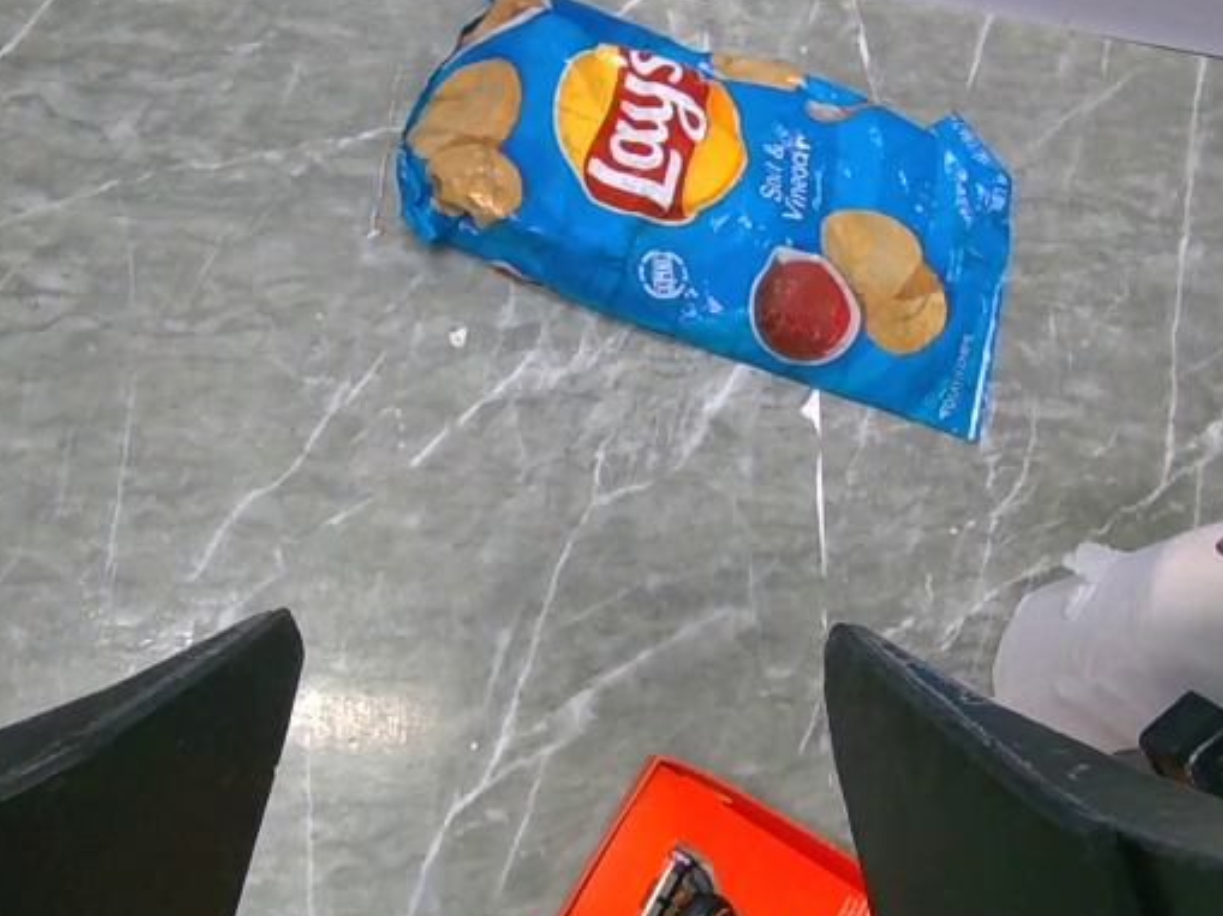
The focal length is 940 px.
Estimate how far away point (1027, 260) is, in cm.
52.0
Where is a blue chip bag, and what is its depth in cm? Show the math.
Position in the image: (734, 205)
Edges: (425, 87), (1001, 295)
Size in the image = sqrt((1001 - 425)^2 + (295 - 87)^2) = 612 px
Actual size ≈ 30.2 cm
Depth = focal length * actual size / size in the image = 940 * 30.2 / 612 = 46.4 cm
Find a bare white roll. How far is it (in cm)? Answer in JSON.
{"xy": [1104, 645], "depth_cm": 36.9}
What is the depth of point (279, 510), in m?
0.405
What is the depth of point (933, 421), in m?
0.473
